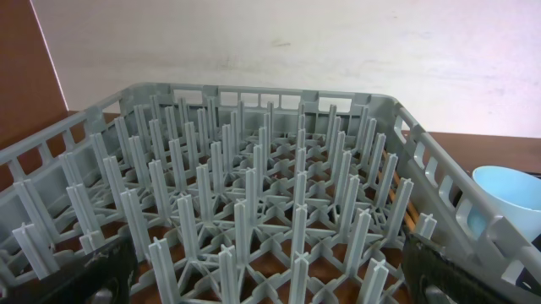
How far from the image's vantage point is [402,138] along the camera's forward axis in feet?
1.415

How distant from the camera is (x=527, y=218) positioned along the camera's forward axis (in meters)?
0.258

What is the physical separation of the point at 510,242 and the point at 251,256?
0.226m

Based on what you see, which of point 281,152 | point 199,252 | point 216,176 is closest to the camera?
point 199,252

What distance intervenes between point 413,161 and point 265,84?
1.126 feet

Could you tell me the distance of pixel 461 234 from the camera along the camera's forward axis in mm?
264

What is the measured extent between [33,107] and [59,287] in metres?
0.710

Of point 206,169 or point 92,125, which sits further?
point 92,125

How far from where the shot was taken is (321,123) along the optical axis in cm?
53.5

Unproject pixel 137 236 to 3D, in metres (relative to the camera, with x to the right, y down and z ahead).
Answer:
(-0.135, 0.084, 0.274)

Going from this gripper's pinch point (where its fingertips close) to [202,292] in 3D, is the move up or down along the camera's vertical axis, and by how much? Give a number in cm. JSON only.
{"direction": "down", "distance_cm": 9.5}

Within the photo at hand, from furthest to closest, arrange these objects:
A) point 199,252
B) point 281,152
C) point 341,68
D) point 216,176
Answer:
point 341,68 > point 281,152 > point 216,176 > point 199,252

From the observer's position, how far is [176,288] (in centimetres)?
23.4

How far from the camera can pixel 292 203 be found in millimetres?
360

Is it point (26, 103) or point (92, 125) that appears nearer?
point (92, 125)

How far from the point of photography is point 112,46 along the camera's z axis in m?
0.593

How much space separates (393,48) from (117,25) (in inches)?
22.28

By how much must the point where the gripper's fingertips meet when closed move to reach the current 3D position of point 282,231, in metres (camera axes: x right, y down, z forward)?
(0.014, 0.060, 0.230)

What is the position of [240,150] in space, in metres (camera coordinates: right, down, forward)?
(-0.056, -0.003, 0.495)

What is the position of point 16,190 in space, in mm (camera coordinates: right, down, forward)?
(-255, 38, 272)

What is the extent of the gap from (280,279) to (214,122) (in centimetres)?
34.4

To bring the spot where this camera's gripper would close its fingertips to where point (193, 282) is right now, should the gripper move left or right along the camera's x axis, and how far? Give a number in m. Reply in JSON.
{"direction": "left", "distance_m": 0.075}

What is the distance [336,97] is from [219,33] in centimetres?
27.0

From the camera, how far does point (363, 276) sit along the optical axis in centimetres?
27.5

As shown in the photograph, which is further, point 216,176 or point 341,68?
point 341,68

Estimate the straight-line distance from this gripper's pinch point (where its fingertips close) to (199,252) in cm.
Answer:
21.3

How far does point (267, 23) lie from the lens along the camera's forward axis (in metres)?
0.537
